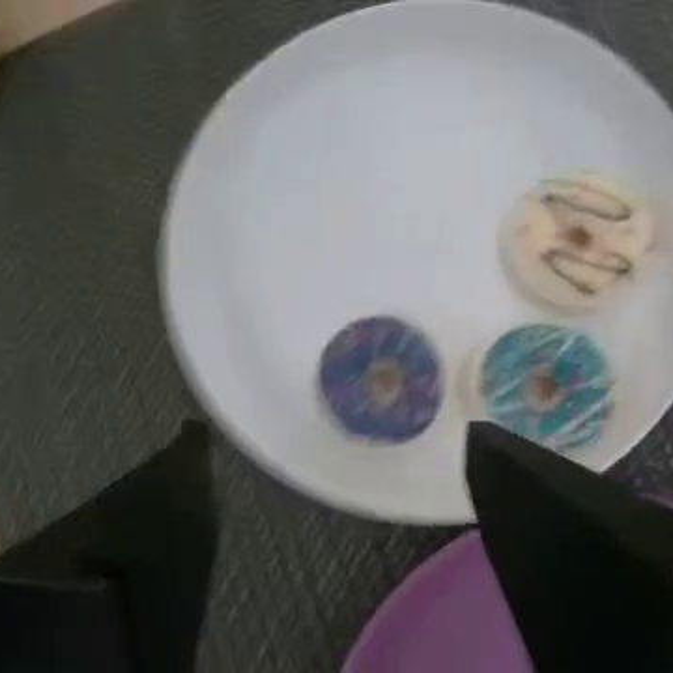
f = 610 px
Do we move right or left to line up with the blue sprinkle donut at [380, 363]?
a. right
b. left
a. right
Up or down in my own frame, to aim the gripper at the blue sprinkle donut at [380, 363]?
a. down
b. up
a. down
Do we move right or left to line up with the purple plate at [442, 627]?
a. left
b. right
b. right
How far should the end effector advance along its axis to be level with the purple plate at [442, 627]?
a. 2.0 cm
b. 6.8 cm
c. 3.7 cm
b. 6.8 cm
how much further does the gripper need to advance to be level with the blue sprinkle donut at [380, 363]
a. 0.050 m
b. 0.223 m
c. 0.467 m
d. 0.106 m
d. 0.106 m
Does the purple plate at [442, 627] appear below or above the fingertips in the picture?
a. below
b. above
a. below
